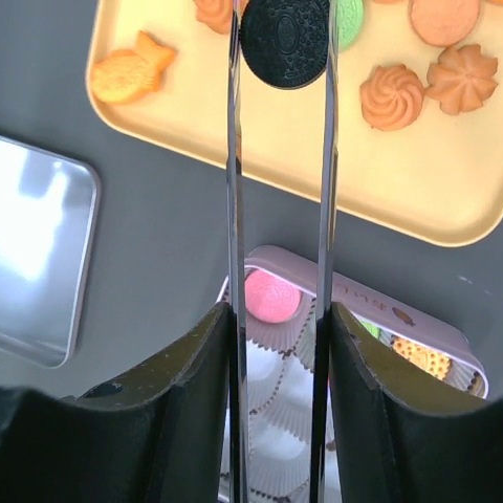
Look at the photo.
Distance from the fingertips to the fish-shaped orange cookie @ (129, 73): 22.6 cm.
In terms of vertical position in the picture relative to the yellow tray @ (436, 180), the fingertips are further down.
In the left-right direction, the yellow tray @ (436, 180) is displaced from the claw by 10.5 cm right.
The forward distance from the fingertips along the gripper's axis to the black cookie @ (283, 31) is 11.2 cm.
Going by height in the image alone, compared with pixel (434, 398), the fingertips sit higher.
